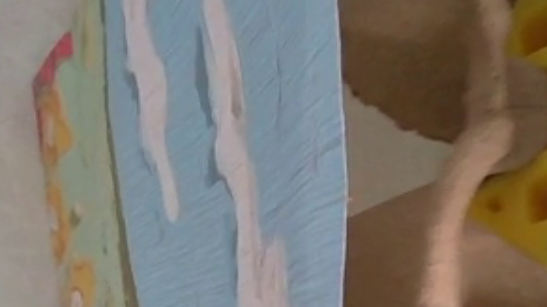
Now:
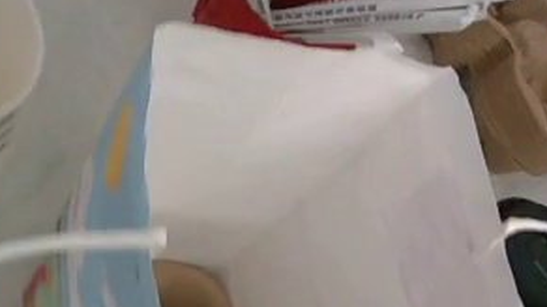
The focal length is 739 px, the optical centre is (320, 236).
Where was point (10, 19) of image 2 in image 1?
out of view
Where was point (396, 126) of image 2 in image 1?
out of view
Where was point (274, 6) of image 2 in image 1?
out of view
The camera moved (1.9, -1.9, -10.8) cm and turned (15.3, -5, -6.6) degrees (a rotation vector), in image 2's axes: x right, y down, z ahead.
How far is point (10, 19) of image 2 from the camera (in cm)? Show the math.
In image 1: out of view, so can't triangulate
Depth ≈ 30.7 cm
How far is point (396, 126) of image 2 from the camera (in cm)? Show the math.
In image 1: out of view, so can't triangulate
Depth ≈ 28.9 cm
